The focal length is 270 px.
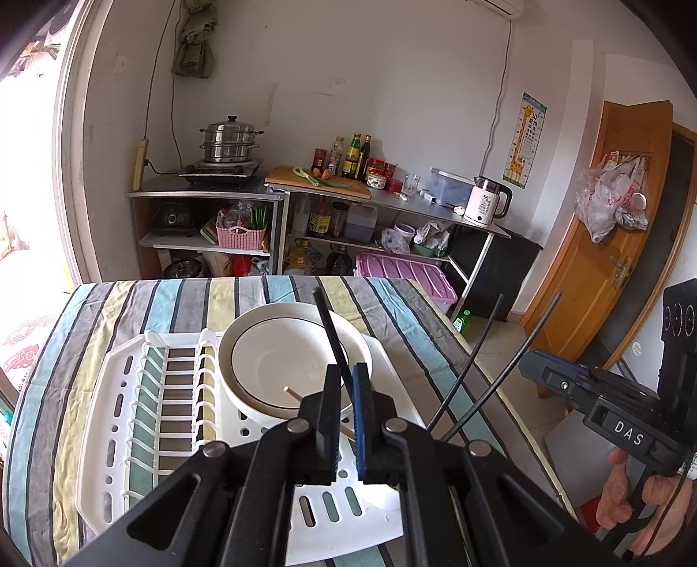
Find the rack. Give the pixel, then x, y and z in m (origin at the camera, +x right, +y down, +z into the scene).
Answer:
(129,417), at (-0.241, 0.142, 0.196)

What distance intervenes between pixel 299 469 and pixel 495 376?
1.638m

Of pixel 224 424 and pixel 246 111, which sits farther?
pixel 246 111

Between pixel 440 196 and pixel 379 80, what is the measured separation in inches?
29.15

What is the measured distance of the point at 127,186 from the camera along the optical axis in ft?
2.725

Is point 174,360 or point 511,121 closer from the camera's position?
point 174,360

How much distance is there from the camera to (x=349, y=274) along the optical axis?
1570mm

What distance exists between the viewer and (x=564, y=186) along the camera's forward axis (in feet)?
4.412

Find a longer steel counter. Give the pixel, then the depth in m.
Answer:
(393, 201), 1.174 m

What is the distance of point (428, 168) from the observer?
57.24 inches

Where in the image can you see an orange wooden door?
[605, 245]

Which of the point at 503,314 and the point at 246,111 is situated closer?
the point at 246,111

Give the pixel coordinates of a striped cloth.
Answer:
[106, 316]

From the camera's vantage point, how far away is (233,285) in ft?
1.457

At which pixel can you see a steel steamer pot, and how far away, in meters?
(229, 144), 0.995 meters

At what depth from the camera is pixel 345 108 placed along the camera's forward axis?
1.242 metres

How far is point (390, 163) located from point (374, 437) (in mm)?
1552

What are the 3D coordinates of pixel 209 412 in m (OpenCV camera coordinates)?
(-0.150, 0.137, 0.240)

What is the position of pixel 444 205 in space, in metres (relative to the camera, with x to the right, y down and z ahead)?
(0.522, -0.430, 1.371)

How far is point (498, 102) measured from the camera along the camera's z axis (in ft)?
4.027

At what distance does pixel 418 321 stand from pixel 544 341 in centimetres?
160.8

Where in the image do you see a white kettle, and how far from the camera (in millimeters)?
(486, 201), 1134 millimeters

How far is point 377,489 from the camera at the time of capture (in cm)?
18.1
